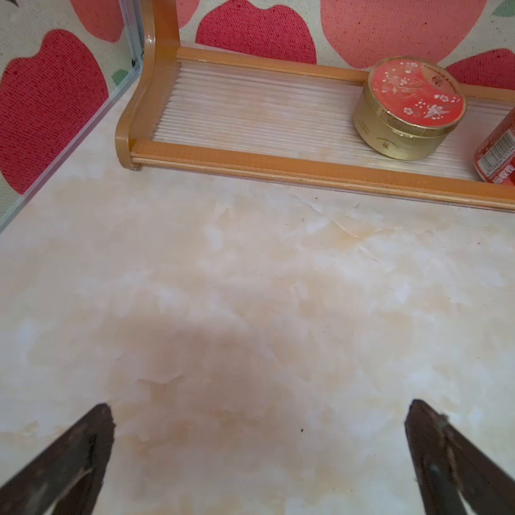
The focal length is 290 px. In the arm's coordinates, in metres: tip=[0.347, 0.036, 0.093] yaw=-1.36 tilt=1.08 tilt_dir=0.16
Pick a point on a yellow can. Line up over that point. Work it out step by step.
Yellow can: at (410, 110)
Spot straight below the gripper: (243, 436)
Offset right in the picture: about 0.149 m
Offset up in the picture: about 0.241 m
Picture right, in the arm's axes = (cos(yaw), sin(yaw)) = (cos(-1.36), sin(-1.36)) = (0.209, -0.978)
Picture up, in the arm's axes = (-sin(yaw), cos(yaw)) = (0.978, 0.209)
Move = offset right * picture right + offset up * picture up = 0.149 * (0.209, -0.978) + 0.241 * (0.978, 0.209) = (0.267, -0.095) m
New position = tip + move = (0.347, 0.036) + (0.267, -0.095) = (0.614, -0.059) m
Distance to move = sqrt(0.267^2 + (-0.095)^2) = 0.283 m
Lined up before the move (within 0.02 m)? 0.283 >= 0.02, so no
